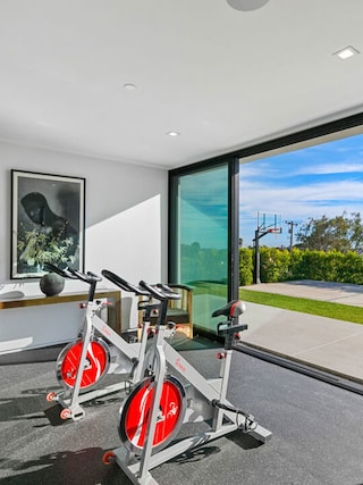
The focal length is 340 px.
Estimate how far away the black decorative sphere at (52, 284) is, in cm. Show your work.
Edge pixels: (39, 284), (64, 284)
Physical size: about 31.4 cm
Apparent size = 64 - 39 = 25 px
Distance = focal length * physical size / apparent size = 340 * 31.4 / 25 = 427.0 cm
